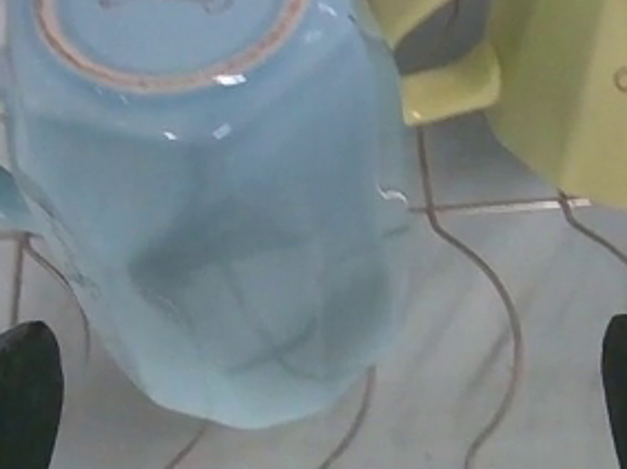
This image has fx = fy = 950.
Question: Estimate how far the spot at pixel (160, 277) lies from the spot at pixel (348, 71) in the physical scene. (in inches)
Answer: 2.0

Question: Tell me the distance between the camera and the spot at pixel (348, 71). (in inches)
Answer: 6.5

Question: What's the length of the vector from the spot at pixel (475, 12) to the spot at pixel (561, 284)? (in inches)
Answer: 4.0

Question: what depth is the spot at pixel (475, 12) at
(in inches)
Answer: 12.1

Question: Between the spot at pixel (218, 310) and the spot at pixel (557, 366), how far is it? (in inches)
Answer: 4.0

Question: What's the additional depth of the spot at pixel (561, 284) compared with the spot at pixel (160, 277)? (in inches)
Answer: 3.1

